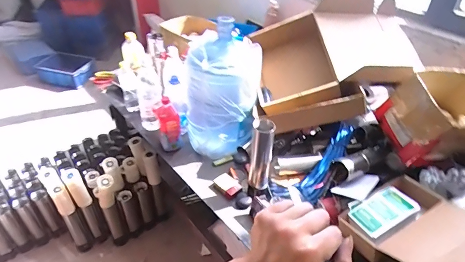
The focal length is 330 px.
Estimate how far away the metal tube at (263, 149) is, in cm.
105.0
